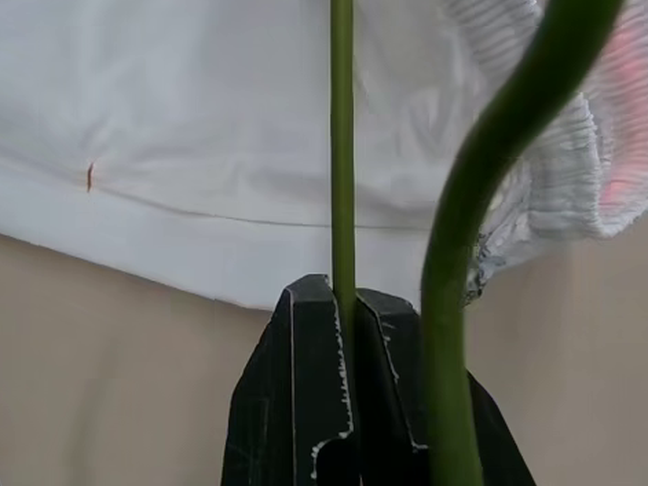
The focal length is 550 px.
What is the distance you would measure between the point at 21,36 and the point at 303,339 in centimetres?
20.0

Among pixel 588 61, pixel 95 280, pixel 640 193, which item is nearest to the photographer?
pixel 588 61

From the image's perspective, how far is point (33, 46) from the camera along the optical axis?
0.677 ft

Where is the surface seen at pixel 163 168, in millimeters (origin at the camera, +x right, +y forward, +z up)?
(-62, 209, 29)

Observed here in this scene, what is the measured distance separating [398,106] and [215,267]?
9.8cm

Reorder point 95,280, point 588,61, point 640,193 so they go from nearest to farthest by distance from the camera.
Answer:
point 588,61
point 640,193
point 95,280

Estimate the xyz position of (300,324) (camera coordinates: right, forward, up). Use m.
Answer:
(-0.003, 0.072, -0.011)

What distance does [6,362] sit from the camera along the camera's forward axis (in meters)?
0.186

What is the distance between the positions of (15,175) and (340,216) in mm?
151

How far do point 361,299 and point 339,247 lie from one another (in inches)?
0.64

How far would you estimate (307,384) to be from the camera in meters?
0.063

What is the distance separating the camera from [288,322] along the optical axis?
0.241 ft

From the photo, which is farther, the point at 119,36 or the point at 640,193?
the point at 119,36

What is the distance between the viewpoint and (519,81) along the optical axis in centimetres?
5.7

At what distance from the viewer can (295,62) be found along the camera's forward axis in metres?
0.228

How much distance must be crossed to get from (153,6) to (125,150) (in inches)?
2.45

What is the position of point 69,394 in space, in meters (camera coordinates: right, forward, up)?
(-0.092, 0.189, -0.054)

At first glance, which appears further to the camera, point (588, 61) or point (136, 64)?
point (136, 64)

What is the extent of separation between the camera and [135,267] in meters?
0.197

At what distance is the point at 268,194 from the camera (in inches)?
8.48

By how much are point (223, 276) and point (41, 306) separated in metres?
0.067

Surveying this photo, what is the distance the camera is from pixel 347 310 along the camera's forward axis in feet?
0.264
